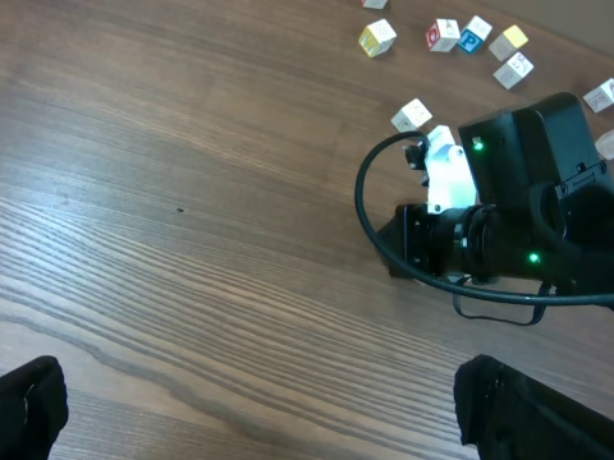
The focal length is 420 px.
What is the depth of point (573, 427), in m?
0.064
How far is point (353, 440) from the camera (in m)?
0.411
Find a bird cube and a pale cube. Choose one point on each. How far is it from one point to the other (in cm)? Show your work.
Bird cube: at (379, 36), depth ≈ 52.2 cm
Pale cube: at (516, 69), depth ≈ 55.1 cm
Offset across the image ≈ 19.4 cm
Depth offset = 55.1 - 52.2 = 2.9 cm
Distance = √(offset across the image² + depth offset²) = √(19.4² + 2.9²) = 19.6 cm
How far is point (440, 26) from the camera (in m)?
0.543
